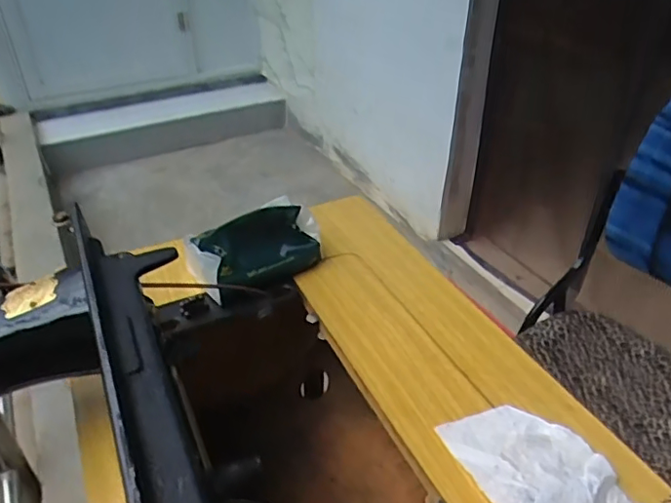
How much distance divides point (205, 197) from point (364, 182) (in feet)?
2.02

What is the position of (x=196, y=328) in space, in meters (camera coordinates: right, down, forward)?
(-0.152, 0.085, 0.607)

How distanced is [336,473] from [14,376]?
394mm

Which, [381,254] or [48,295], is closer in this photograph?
[48,295]

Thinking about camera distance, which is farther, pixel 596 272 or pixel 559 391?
pixel 596 272

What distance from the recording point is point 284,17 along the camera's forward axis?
2.53m

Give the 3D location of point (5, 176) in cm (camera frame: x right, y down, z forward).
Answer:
(-117.8, -26.6, 198.6)

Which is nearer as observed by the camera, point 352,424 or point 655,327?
point 352,424

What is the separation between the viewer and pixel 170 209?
2.03 metres

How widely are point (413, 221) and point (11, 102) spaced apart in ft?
5.69

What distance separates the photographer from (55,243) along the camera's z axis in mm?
1693

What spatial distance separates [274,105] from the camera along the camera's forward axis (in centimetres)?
253.4

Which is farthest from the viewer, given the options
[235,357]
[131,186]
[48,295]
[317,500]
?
[131,186]

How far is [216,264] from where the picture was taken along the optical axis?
611 millimetres

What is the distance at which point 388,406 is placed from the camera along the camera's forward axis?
20.68 inches

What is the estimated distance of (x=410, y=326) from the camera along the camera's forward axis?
1.988 feet

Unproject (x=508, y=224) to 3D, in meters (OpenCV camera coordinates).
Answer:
(0.599, -0.093, 1.925)

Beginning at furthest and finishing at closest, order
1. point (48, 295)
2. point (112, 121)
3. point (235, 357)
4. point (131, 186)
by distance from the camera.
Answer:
point (112, 121) > point (131, 186) > point (235, 357) > point (48, 295)

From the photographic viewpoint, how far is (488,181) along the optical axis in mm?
1762

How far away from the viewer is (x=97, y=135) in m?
2.48

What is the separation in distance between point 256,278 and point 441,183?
1302 millimetres

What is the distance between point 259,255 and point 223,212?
146.6 centimetres

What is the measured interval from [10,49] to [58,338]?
7.376 ft
